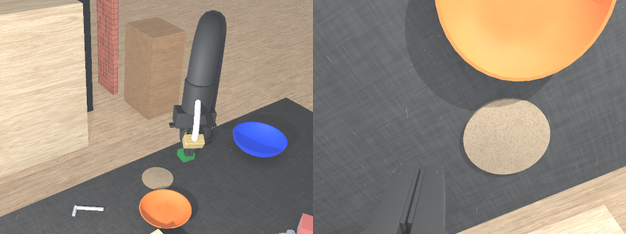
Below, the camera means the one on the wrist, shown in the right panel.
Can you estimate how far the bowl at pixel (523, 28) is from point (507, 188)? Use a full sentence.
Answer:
The distance from point (507, 188) to the bowl at pixel (523, 28) is 18.2 cm.
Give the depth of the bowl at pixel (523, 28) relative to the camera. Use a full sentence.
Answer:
The range from the camera to the bowl at pixel (523, 28) is 21.1 cm.
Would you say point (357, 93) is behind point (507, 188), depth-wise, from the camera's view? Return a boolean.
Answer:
False
